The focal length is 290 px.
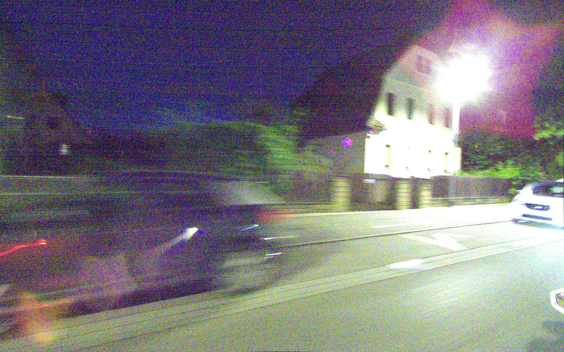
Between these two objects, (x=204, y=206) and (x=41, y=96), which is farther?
(x=41, y=96)

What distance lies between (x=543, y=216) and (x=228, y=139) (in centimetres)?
1079

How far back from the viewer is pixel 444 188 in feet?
48.7

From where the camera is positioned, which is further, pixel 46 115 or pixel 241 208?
pixel 46 115

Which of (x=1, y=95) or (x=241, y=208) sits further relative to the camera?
(x=1, y=95)

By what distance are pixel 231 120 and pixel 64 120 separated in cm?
3363

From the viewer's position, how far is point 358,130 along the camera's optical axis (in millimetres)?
17111

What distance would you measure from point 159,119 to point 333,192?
21.1ft

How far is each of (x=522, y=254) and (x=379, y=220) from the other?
3.92m

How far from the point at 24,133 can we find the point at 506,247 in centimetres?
2264

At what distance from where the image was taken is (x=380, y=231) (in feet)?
25.6

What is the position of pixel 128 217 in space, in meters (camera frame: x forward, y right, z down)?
(3.04, -1.64, 0.40)

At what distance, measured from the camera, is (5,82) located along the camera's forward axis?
44.5 ft

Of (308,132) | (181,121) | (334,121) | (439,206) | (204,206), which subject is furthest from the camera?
(308,132)

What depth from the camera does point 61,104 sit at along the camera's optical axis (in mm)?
32437

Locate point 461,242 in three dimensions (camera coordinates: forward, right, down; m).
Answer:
(6.93, 4.25, 1.49)

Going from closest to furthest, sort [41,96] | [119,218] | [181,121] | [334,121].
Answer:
[119,218], [181,121], [334,121], [41,96]

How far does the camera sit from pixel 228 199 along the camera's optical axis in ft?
11.9

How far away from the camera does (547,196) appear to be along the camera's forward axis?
9.94 meters

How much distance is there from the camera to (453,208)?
1357 centimetres

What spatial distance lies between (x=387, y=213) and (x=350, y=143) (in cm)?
736

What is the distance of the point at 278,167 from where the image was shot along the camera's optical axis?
960cm

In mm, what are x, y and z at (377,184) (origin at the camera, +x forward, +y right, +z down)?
(12436, 4022, 256)
